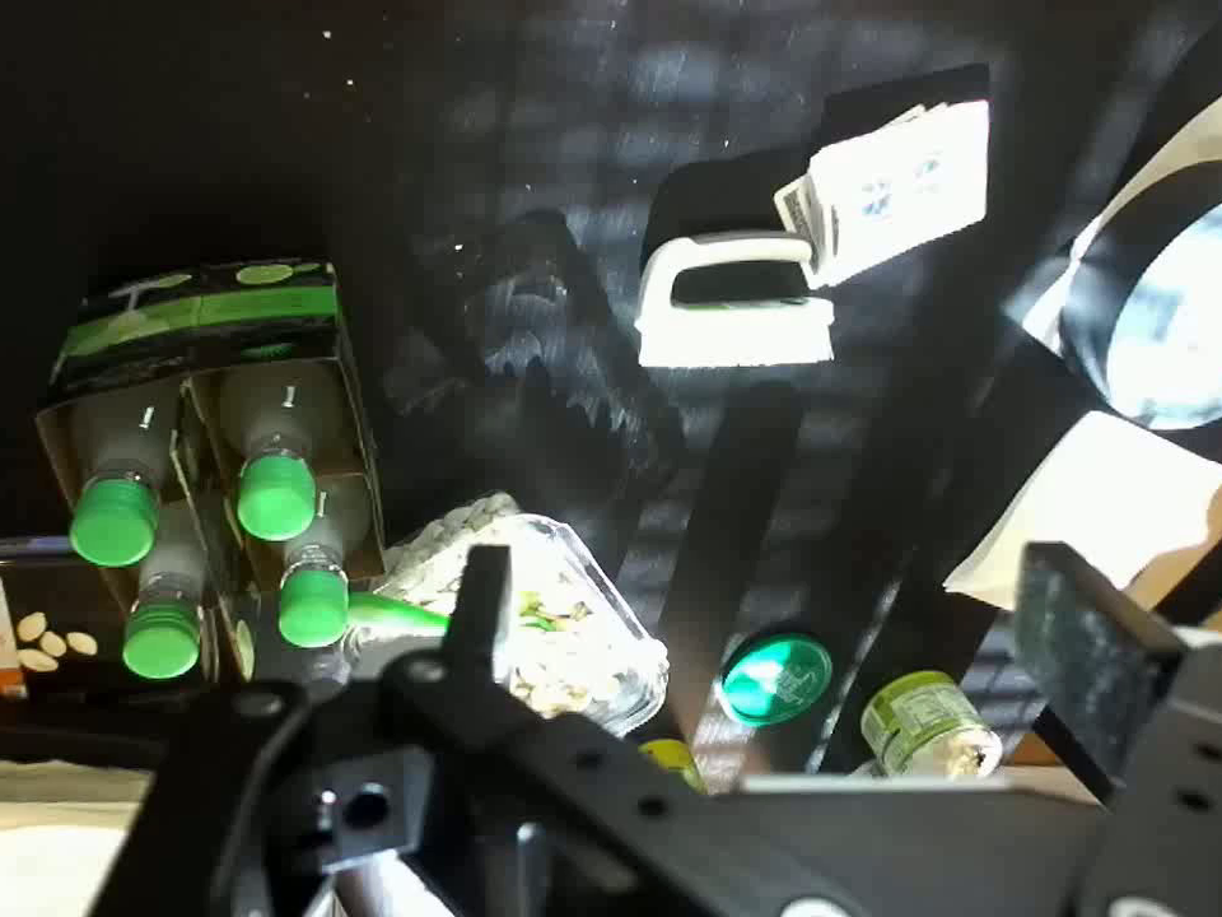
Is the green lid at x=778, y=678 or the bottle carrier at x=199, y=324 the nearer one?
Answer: The bottle carrier is nearer the lens.
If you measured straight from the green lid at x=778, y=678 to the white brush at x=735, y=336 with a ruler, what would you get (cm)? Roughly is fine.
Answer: Close to 30cm.
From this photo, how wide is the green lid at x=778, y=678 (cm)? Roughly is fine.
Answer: Looks like 8cm.
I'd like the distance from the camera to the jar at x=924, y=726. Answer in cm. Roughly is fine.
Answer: Estimated at 73cm.
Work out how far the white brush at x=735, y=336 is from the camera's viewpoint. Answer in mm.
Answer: Depth: 513mm.
